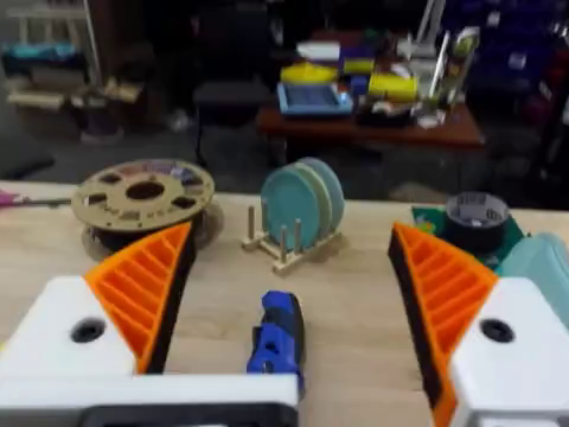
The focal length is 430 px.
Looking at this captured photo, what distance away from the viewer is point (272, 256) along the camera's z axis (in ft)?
2.02

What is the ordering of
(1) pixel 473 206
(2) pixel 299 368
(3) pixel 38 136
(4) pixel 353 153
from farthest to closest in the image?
(3) pixel 38 136 > (4) pixel 353 153 > (1) pixel 473 206 > (2) pixel 299 368

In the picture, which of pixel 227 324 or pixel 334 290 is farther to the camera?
pixel 334 290

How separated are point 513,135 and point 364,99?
2.25m

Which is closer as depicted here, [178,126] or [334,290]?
[334,290]

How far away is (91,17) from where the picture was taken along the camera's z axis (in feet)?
10.77

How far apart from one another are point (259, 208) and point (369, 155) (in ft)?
7.52

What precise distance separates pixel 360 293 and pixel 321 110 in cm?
86.5

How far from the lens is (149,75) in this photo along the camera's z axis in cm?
318.8

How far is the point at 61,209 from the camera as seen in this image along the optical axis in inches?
27.65

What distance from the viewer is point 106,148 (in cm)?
298.0

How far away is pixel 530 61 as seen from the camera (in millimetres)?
3425

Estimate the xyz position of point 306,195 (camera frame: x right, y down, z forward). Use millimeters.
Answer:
(29, -24, 566)

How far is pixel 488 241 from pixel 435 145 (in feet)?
2.34

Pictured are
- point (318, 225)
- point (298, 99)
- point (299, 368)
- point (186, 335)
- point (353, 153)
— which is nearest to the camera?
point (299, 368)

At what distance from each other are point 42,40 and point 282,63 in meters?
2.20

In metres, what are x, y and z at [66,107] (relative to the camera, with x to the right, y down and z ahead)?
(-1.526, -0.746, 3.020)

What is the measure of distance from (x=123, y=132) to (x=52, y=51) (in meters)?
0.82

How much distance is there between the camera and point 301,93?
1.45 meters

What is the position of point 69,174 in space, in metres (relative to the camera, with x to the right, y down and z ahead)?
(-1.329, -0.239, 2.666)

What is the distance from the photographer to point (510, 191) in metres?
2.53

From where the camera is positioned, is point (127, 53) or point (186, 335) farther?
point (127, 53)

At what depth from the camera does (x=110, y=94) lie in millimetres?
3089
